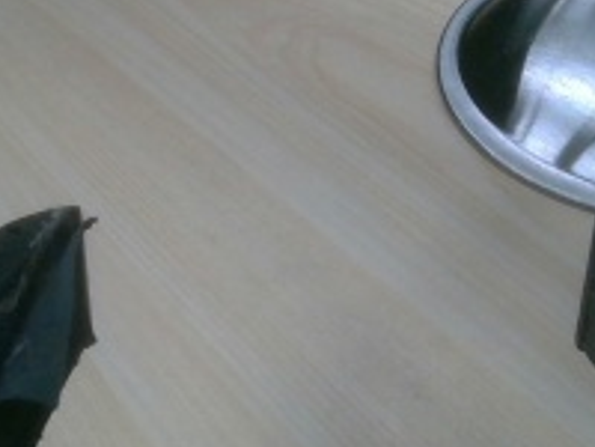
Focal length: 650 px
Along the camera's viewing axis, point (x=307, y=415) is 0.179 meters out.
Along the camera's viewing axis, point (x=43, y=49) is 0.295 meters out.
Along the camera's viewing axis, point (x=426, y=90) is 0.247 meters out.
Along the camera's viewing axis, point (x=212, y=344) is 0.195 meters out.
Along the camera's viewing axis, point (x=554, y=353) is 0.181 meters out.
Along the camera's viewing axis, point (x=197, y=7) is 0.299 meters out.
